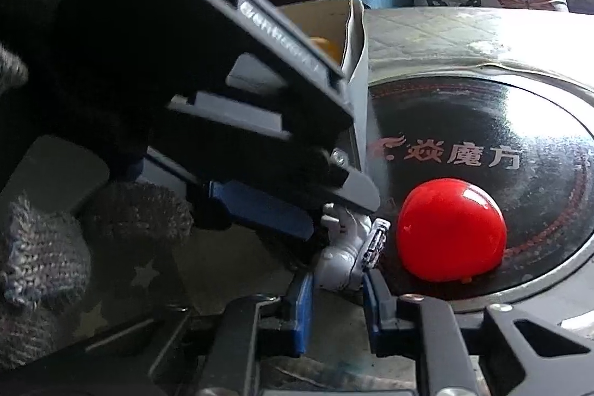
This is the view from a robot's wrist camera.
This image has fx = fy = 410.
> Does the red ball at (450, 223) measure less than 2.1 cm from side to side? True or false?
false
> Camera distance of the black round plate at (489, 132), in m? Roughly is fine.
0.26 m
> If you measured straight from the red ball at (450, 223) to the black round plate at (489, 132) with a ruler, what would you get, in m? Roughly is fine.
0.12 m
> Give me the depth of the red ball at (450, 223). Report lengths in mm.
172 mm
